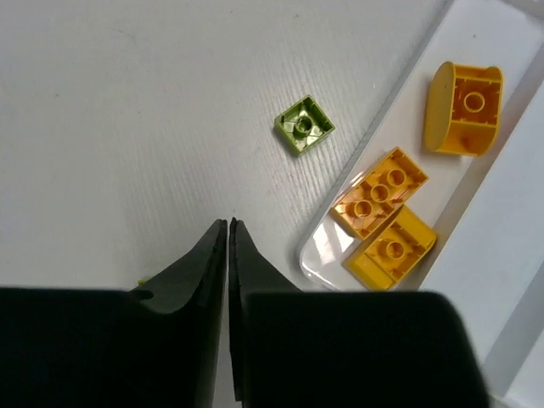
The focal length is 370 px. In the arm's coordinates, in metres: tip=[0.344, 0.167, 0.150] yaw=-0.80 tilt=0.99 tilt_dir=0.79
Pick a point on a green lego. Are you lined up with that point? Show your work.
Green lego: at (305, 126)
Where the gripper would land if lowered straight down: (242, 228)
Offset right in the picture ≈ 0.047 m
Offset up in the picture ≈ 0.076 m
Picture right, in the arm's axes = (cos(yaw), sin(yaw)) = (cos(-0.80), sin(-0.80)) = (0.697, -0.717)
Picture up, in the arm's axes = (-sin(yaw), cos(yaw)) = (0.717, 0.697)
Move = offset right * picture right + offset up * picture up = 0.047 * (0.697, -0.717) + 0.076 * (0.717, 0.697) = (0.087, 0.019) m
New position = tip + move = (0.344, 0.167) + (0.087, 0.019) = (0.431, 0.186) m
Distance to move = sqrt(0.087^2 + 0.019^2) = 0.089 m
Lined up (within 0.02 m)? 0.089 >= 0.02, so no
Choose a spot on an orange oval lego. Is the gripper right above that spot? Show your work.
Orange oval lego: at (464, 109)
Where the gripper would land if lowered straight down: (242, 228)
Offset right in the picture ≈ 0.147 m
Offset up in the picture ≈ 0.079 m
Picture right, in the arm's axes = (cos(yaw), sin(yaw)) = (cos(-0.80), sin(-0.80)) = (0.697, -0.717)
Picture up, in the arm's axes = (-sin(yaw), cos(yaw)) = (0.717, 0.697)
Move = offset right * picture right + offset up * picture up = 0.147 * (0.697, -0.717) + 0.079 * (0.717, 0.697) = (0.159, -0.050) m
New position = tip + move = (0.344, 0.167) + (0.159, -0.050) = (0.503, 0.117) m
Distance to move = sqrt(0.159^2 + (-0.050)^2) = 0.167 m
Lined up (within 0.02 m)? 0.167 >= 0.02, so no
